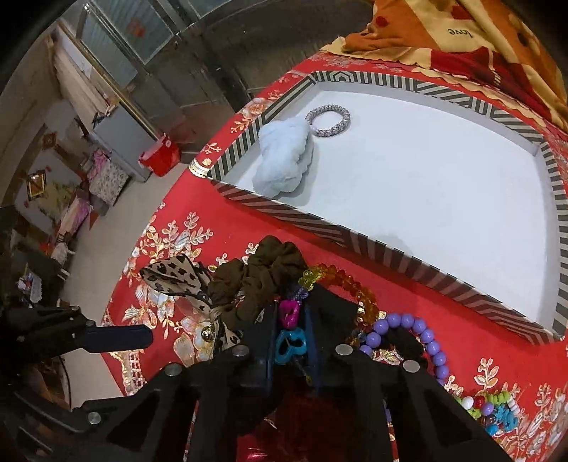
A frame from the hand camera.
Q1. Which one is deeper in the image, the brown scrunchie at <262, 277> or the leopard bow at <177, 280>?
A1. Probably the leopard bow.

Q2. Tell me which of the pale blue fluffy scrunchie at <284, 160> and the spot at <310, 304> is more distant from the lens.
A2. The pale blue fluffy scrunchie at <284, 160> is further away.

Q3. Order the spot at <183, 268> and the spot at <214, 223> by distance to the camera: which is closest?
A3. The spot at <183, 268>, it seems.

